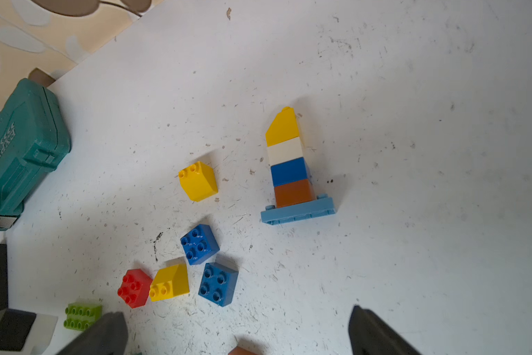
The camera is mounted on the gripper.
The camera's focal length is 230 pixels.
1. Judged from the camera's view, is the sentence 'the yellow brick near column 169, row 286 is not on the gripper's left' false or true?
False
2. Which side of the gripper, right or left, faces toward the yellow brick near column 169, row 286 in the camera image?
Left
